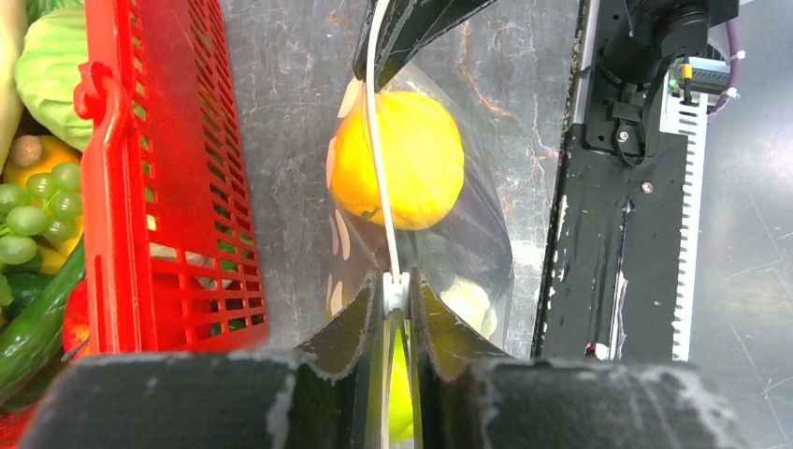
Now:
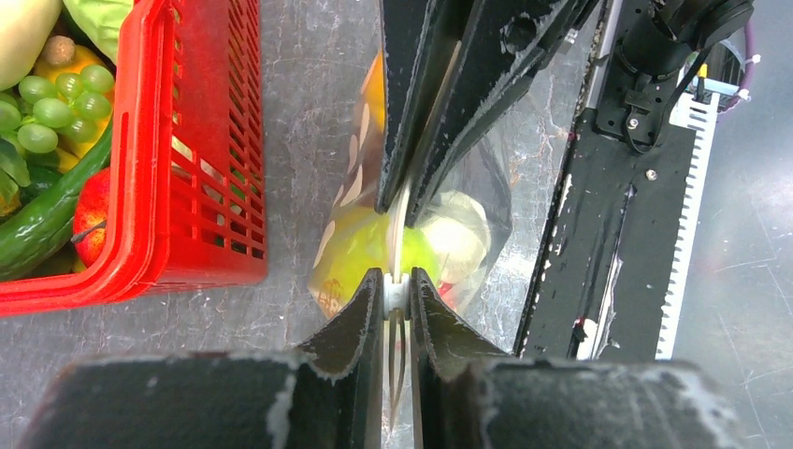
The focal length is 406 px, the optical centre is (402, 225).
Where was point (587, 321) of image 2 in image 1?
[598, 345]
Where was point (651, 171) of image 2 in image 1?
[646, 184]
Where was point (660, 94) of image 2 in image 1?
[647, 103]
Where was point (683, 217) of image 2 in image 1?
[684, 227]
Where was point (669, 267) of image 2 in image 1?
[675, 281]
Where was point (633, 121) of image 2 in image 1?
[623, 134]
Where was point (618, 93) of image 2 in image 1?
[605, 105]
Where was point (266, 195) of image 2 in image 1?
[259, 252]
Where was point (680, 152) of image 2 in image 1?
[674, 159]
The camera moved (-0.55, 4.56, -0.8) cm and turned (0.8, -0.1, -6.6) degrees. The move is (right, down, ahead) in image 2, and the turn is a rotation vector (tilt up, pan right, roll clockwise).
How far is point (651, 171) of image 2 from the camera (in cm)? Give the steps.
Match in image 1: (646, 184)
Lens distortion: small
Without the rotation = (646, 184) rotated by (-0.8, 0.1, 6.6) degrees = (650, 218)
Disparity in y = 218 - 171 = 47 px
Pixels from centre = 218 - 225 = -7 px
Depth = (focal length * move down - pixels from centre * move ahead) / disparity = (406 * 4.56 - (-7) * (-0.8)) / 47 = (1851.36 - 5.6) / 47 = 1845.76 / 47 = 39.3 cm
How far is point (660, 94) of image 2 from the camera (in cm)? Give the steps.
Match in image 1: (647, 103)
Lens distortion: small
Without the rotation = (647, 103) rotated by (-0.8, 0.1, 6.6) degrees = (659, 138)
Disparity in y = 138 - 94 = 44 px
Pixels from centre = 138 - 225 = -87 px
Depth = (focal length * move down - pixels from centre * move ahead) / disparity = (406 * 4.56 - (-87) * (-0.8)) / 44 = (1851.36 - 69.6) / 44 = 1781.76 / 44 = 40.5 cm
